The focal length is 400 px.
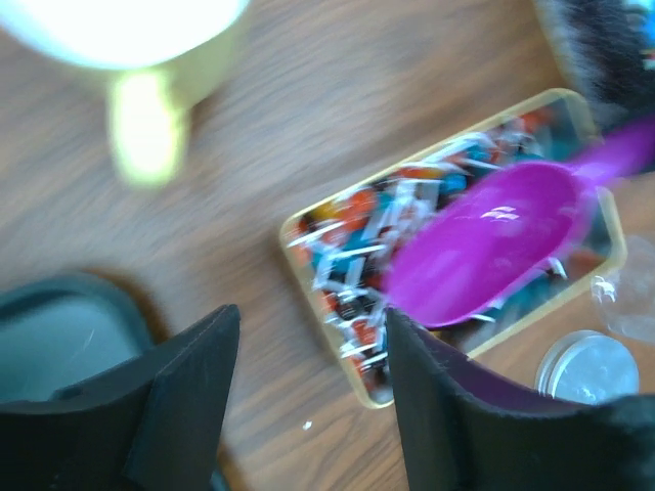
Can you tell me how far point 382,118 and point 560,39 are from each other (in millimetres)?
145

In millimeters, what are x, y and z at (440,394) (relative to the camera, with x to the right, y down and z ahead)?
(20, 27, 75)

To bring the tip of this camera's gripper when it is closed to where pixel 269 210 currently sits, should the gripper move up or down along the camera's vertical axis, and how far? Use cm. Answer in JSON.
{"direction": "up", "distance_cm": 4.7}

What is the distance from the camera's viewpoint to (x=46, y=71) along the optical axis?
20.3 centimetres

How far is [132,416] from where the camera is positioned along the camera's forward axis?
66mm

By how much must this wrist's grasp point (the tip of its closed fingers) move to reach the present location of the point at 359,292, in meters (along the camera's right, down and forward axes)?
(0.024, 0.003, 0.102)

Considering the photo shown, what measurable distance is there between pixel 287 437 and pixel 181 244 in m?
0.14

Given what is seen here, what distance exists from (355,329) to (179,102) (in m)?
0.16

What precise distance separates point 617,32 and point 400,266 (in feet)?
0.64

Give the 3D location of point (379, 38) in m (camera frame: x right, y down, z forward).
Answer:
(0.028, -0.132, 0.248)

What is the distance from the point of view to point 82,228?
21.2 cm

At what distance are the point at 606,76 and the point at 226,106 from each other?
0.25 meters

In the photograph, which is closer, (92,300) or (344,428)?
(92,300)

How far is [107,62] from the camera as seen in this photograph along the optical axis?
0.12 metres

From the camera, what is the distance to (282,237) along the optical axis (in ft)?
0.79

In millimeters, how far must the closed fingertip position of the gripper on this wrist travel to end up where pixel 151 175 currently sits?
75

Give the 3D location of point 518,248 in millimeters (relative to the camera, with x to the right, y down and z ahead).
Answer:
(111, 0, 239)

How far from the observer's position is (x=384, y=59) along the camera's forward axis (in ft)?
0.82

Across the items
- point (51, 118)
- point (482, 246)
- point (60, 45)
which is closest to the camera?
point (60, 45)

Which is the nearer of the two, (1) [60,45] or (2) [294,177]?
(1) [60,45]

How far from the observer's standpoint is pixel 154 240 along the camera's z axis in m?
0.22

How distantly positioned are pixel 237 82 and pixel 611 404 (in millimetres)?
235

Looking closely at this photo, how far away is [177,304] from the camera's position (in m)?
0.23

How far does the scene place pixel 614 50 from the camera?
24.9 centimetres

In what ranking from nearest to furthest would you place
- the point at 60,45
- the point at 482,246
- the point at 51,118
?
1. the point at 60,45
2. the point at 51,118
3. the point at 482,246

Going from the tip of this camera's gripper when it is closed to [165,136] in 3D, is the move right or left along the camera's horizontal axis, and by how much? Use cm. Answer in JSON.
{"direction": "left", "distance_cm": 5.0}

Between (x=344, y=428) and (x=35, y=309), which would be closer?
(x=35, y=309)
